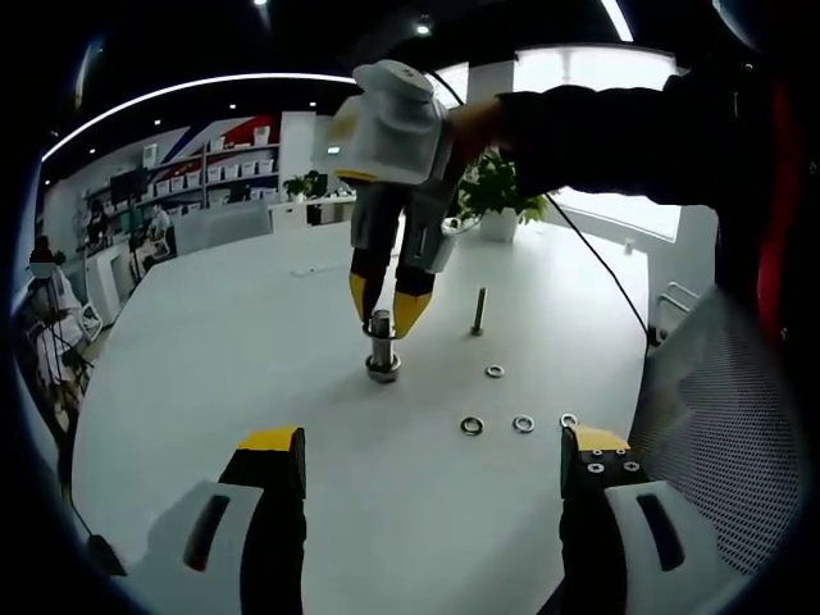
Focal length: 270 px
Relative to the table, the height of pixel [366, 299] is 7.6cm.
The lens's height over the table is 17.4cm.
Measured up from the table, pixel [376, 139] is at 19.9cm.
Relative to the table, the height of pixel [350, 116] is 21.5cm.
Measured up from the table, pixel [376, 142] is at 19.7cm.
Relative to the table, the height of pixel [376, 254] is 11.5cm.
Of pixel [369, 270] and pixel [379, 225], pixel [369, 270] is lower.
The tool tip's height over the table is 6.9cm.
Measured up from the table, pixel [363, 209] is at 15.3cm.
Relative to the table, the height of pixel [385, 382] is 0.0cm.
